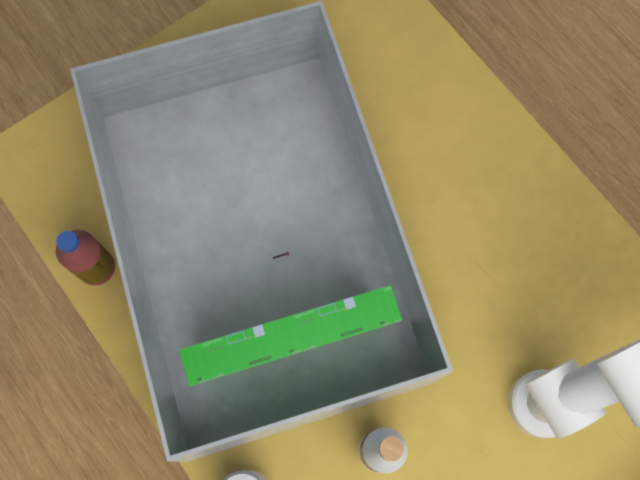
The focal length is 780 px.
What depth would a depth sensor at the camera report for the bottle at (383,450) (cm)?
97 centimeters
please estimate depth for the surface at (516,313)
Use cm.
125 centimeters
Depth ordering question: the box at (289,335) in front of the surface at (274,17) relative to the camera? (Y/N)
Y
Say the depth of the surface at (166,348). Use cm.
123 centimeters
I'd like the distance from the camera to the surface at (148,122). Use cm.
134 centimeters
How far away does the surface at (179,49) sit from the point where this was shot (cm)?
121 centimeters
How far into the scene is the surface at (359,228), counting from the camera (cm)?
129 centimeters
